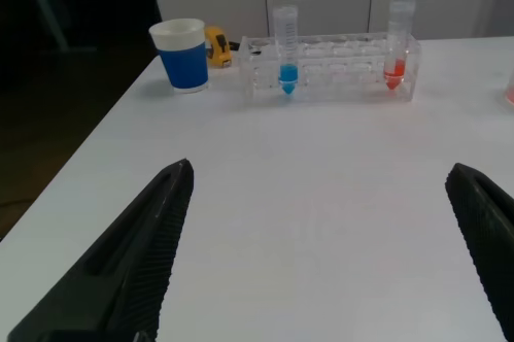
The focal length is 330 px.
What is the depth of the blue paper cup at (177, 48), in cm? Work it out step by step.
Actual span ≈ 10.6 cm
Edges: (176, 20), (181, 92)
Apparent span = √((181 − 176)² + (92 − 20)²) = 72 px
Depth = focal length × actual span ÷ apparent span = 330 × 10.6 ÷ 72 = 48.6 cm
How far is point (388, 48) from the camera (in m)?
0.434
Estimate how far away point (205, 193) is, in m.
0.339
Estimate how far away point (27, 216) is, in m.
0.327
